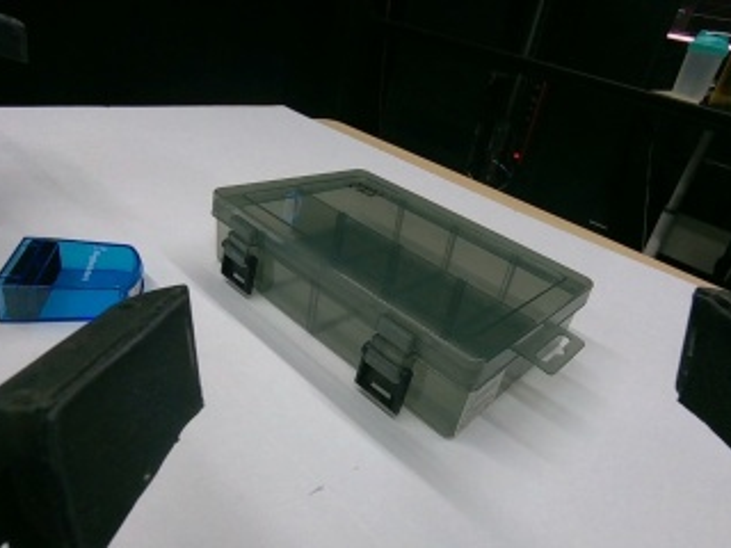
Prompt: Please report the distance between the lens and the bottle at pixel column 702, row 62. [metres] Just the number.
Response: 1.2

Prompt: Is it more than 2 m from the camera to the surface at column 725, row 142?
Response: No

Prompt: I need to know: is the surface at column 65, row 208 over 0.7 m from the camera?
Response: No

Prompt: Estimate depth: the surface at column 471, row 170. [metres] Just the number.
Response: 1.9

Prompt: What's the spatial distance between the surface at column 725, row 142 and the bottle at pixel column 702, row 62, in metres? Just the number.
Response: 0.4

Prompt: What's the as-the-crow-flies distance from the surface at column 65, row 208 to the surface at column 247, row 514, in metres? Just the number.
Response: 0.3

